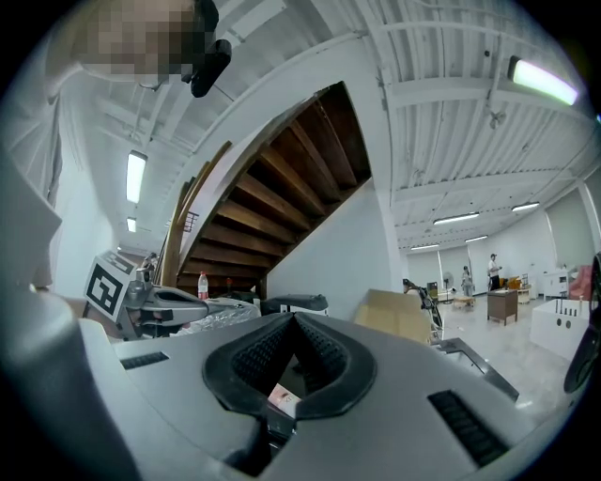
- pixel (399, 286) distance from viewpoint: 167 centimetres.
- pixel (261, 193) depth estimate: 113 centimetres.
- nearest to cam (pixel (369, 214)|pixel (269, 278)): Pixel (369, 214).
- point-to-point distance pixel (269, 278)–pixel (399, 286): 190 centimetres.
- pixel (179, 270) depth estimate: 116 centimetres.
